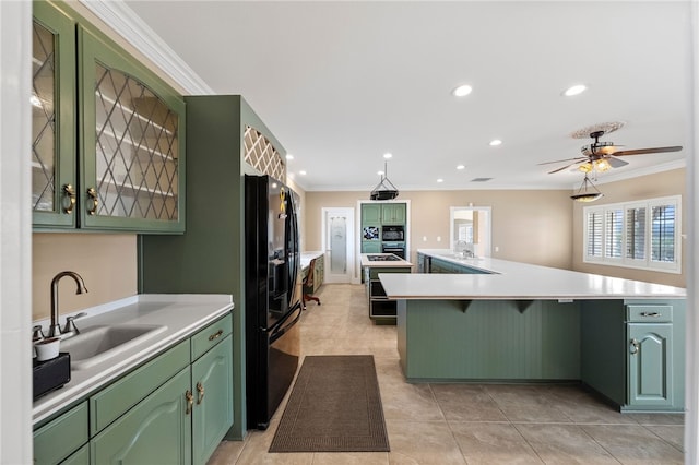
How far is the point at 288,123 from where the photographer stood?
3.22m

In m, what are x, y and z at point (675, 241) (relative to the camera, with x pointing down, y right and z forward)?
(0.16, 5.46, 4.83)

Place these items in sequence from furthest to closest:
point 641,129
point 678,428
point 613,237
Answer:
point 613,237 > point 641,129 > point 678,428

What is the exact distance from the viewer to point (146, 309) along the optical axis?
5.66 ft

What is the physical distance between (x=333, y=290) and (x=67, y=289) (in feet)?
17.9

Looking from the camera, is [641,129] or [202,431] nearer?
[202,431]

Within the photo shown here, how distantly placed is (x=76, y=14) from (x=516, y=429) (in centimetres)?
322

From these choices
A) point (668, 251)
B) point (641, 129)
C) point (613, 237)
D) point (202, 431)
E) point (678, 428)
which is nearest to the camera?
point (202, 431)

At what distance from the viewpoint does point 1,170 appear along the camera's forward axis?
0.39 m

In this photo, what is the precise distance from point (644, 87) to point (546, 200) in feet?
18.4

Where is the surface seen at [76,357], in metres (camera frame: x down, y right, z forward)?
(0.55, -1.20, 1.26)

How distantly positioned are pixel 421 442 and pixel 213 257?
5.87 feet

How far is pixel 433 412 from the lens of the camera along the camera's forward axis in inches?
85.1

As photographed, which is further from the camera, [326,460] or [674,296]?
[674,296]

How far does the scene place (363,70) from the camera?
2.18 m

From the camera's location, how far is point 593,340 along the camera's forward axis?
7.82 ft

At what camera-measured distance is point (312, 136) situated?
3689 mm

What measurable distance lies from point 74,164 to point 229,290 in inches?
40.5

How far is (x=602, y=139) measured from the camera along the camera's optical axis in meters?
3.92

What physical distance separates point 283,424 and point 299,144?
3247 millimetres

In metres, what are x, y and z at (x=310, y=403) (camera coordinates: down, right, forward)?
(1.34, -0.30, 2.26)

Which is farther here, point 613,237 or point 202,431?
point 613,237

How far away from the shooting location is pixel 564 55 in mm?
1988
